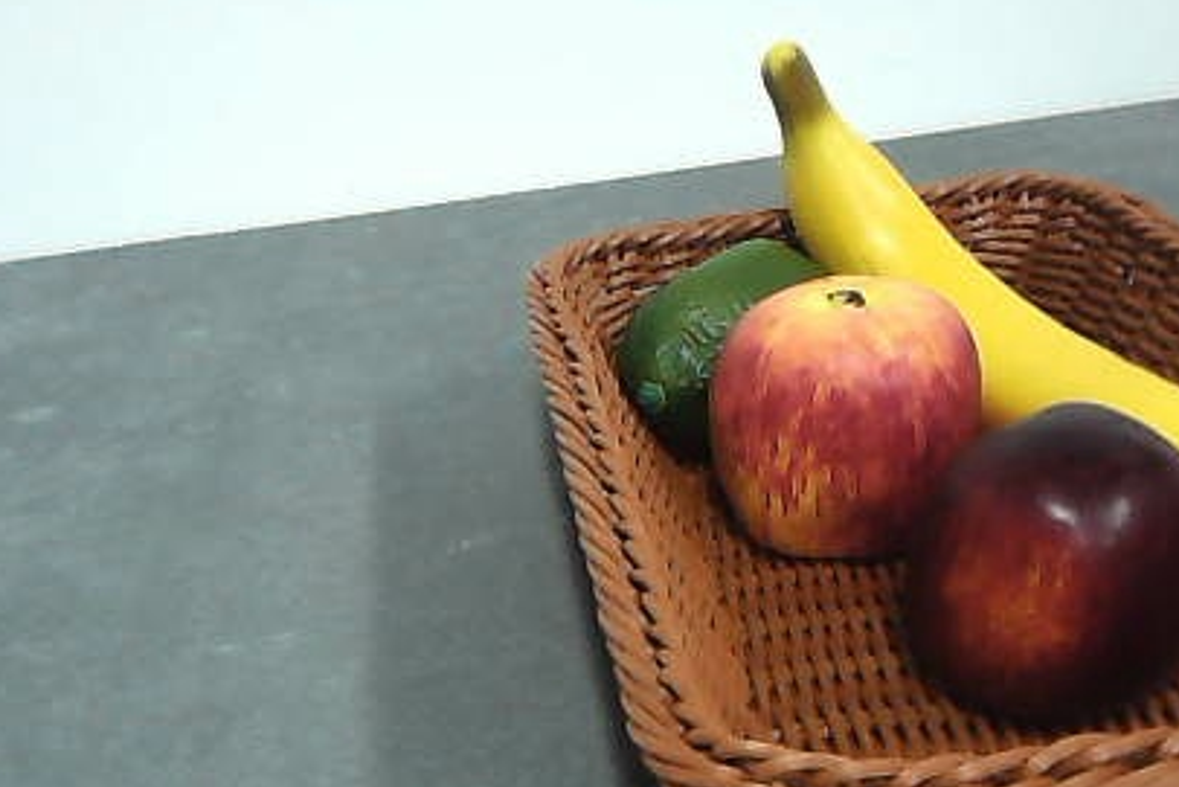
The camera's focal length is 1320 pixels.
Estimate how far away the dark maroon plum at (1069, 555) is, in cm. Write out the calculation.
Physical size ≈ 6.7 cm
Endpoints: (991, 713), (1135, 425)
Apparent size = sqrt((1135 - 991)^2 + (713 - 425)^2) = 322 px
Distance from the camera = focal length * physical size / apparent size = 1320 * 6.7 / 322 = 27.5 cm
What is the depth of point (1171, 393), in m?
0.33
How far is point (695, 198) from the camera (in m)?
0.67
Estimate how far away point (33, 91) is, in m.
0.65
